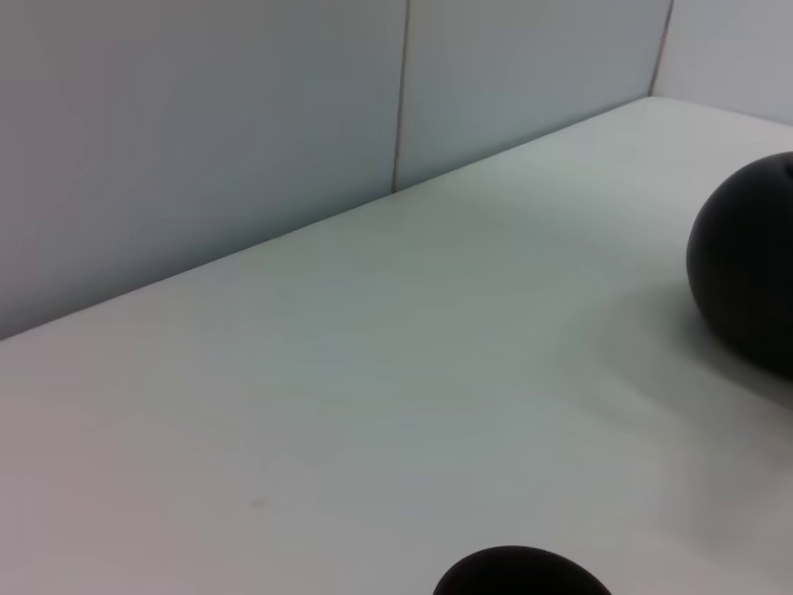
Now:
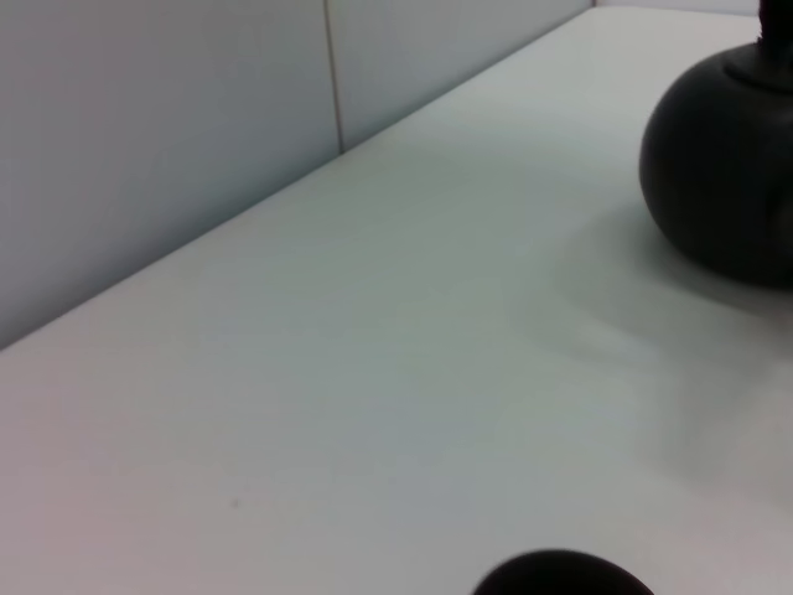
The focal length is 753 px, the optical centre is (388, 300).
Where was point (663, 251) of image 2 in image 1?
[700, 334]
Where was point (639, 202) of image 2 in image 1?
[683, 284]
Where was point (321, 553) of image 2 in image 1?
[337, 567]
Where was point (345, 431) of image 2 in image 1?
[372, 454]
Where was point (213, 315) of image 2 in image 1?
[256, 324]
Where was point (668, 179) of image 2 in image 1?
[717, 264]
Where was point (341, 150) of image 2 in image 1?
[393, 189]
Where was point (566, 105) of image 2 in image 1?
[618, 182]
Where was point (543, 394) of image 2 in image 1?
[569, 451]
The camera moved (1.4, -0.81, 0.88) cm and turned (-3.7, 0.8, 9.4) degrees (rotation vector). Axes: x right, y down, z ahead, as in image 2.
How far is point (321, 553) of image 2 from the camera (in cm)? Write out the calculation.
Same point in image 1: (337, 567)
Lens distortion: small
Corrected for the turn = (337, 567) rotated by (3.7, -0.8, -9.4) degrees = (367, 519)
Disparity in x = 367 − 321 = 46 px
Pixels from centre = 367 − 388 = -21 px
Depth = (focal length × move right − pixels from centre × move ahead) ÷ disparity = (753 × 1.4 − (-21) × 0.88) ÷ 46 = (1054.2 − (-18.48)) ÷ 46 = 1072.68 ÷ 46 = 23.3 cm
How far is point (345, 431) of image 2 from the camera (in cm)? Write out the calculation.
Same point in image 1: (372, 454)
Lens distortion: small
Corrected for the turn = (372, 454) rotated by (3.7, -0.8, -9.4) degrees = (383, 406)
Disparity in x = 383 − 345 = 38 px
Pixels from centre = 383 − 388 = -5 px
Depth = (focal length × move right − pixels from centre × move ahead) ÷ disparity = (753 × 1.4 − (-5) × 0.88) ÷ 38 = (1054.2 − (-4.4)) ÷ 38 = 1058.6 ÷ 38 = 27.9 cm
